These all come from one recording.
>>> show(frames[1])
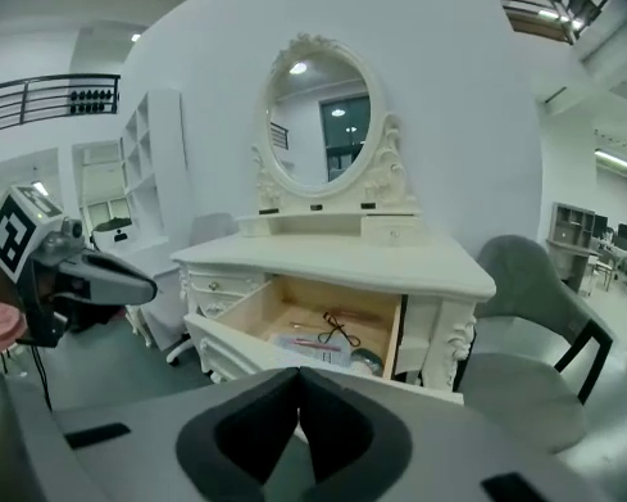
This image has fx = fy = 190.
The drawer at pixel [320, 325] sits 0.410 m from the camera.
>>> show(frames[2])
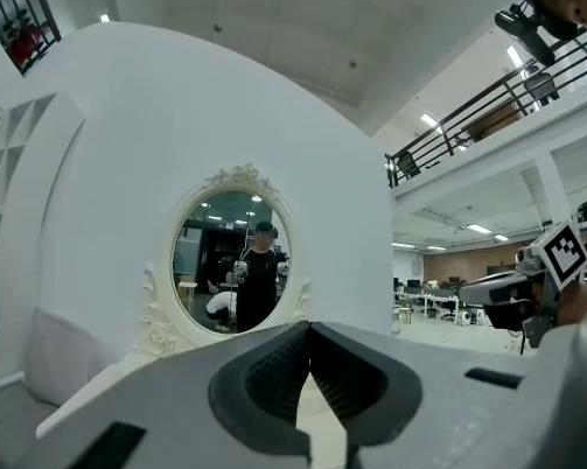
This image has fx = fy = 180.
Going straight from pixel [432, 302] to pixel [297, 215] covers 6.417 m.
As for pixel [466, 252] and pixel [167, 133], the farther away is pixel [466, 252].
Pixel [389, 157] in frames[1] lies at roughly 0.627 m from the camera.
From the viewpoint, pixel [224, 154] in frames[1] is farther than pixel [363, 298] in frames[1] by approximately 0.563 m.
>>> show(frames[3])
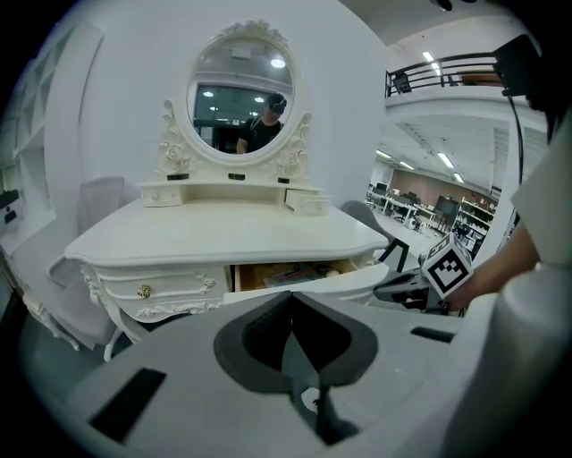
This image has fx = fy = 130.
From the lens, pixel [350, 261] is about 0.370 m away.
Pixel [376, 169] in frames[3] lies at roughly 4.564 m from the camera.
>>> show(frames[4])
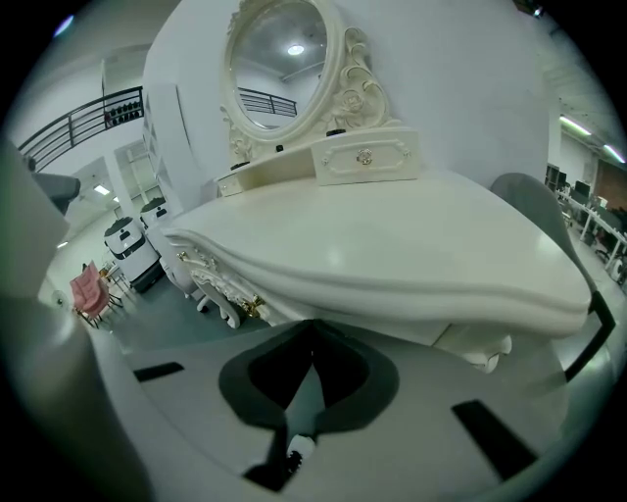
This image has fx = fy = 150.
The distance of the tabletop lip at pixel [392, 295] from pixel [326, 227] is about 0.067 m.
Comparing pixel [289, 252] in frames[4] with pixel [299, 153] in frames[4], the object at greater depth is pixel [299, 153] in frames[4].
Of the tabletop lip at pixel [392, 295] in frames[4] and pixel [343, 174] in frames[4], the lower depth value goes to the tabletop lip at pixel [392, 295] in frames[4].
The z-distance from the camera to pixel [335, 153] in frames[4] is 0.206 m.
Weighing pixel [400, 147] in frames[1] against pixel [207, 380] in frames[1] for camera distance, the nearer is pixel [400, 147] in frames[1].
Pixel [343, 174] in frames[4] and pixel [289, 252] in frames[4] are 0.189 m apart.
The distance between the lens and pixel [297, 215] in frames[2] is 0.746 m.
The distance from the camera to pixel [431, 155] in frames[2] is 2.575 m.
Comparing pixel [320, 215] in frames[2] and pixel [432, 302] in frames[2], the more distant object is pixel [432, 302] in frames[2].
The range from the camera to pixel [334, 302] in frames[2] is 0.735 m.
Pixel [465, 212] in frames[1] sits 0.579 m from the camera.
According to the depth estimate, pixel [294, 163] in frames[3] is 0.579 m from the camera.
